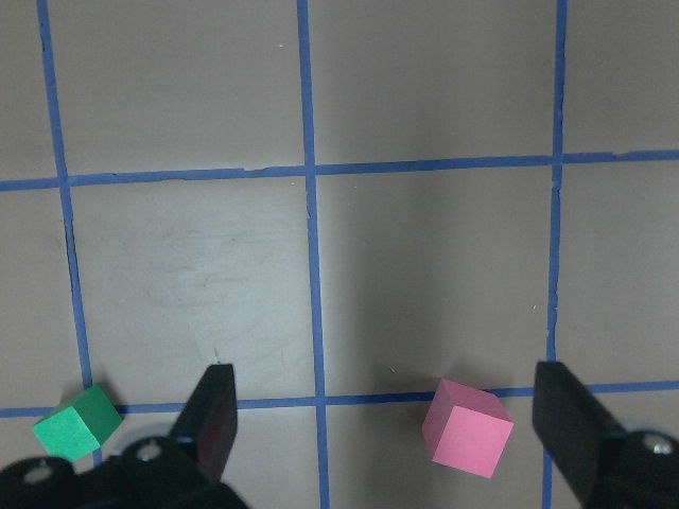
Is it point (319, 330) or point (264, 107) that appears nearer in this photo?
point (264, 107)

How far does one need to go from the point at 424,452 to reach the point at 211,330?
25.7cm

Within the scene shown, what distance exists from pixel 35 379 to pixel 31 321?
0.201ft

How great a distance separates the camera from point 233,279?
1.621 ft

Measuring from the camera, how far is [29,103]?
46.5cm

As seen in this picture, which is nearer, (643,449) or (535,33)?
(643,449)

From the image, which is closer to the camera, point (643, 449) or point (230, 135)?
point (643, 449)

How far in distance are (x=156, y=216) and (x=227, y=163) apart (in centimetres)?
8.8

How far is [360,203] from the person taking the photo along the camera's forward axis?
0.483 metres

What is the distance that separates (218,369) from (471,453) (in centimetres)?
38.5

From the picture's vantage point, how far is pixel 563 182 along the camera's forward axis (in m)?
0.481

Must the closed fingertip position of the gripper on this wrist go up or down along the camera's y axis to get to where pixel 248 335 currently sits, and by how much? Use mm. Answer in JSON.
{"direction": "down", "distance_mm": 46}

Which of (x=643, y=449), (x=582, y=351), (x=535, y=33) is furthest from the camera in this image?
(x=582, y=351)

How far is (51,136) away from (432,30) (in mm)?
372

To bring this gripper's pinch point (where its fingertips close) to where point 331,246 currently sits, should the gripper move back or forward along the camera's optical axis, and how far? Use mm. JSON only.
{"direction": "forward", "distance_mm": 330}

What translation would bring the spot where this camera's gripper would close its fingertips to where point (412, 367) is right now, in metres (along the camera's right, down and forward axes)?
(0.054, 0.079, 0.350)

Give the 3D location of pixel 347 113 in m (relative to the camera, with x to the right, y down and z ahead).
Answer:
(-0.001, -0.131, 0.469)

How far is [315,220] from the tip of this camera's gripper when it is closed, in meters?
0.336

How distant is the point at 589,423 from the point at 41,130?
521 mm

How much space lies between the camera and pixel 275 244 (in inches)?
19.24

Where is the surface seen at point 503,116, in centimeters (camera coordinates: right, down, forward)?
(14.7, -13.0, 47.1)

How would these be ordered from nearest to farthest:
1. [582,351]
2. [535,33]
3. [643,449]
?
[643,449] < [535,33] < [582,351]

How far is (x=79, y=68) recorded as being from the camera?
461 millimetres

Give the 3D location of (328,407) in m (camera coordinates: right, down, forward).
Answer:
(-0.021, 0.161, 0.516)

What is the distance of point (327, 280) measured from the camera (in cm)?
49.5

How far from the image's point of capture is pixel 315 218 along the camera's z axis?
0.485 metres

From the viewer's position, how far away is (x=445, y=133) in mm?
472
